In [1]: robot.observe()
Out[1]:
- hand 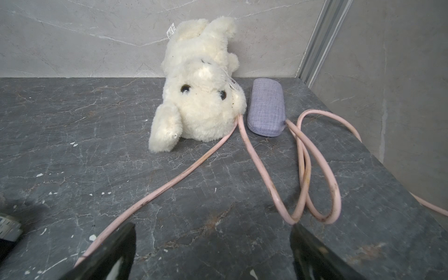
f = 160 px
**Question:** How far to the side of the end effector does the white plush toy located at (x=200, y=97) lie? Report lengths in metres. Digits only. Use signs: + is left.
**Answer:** 0.020

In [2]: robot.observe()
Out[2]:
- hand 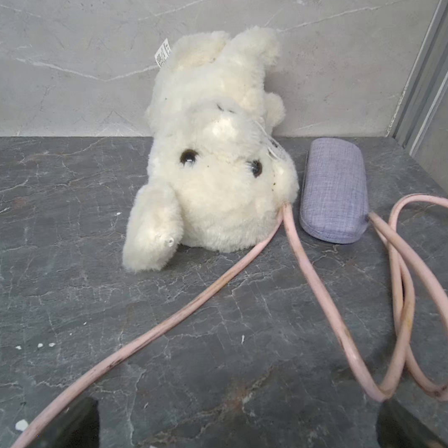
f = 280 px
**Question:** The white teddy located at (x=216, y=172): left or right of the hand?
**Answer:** left

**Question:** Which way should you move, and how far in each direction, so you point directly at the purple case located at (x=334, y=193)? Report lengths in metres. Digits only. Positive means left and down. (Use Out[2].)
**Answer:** [-0.084, -0.013]

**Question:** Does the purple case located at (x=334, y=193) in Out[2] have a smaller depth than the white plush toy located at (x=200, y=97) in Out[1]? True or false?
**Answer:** false

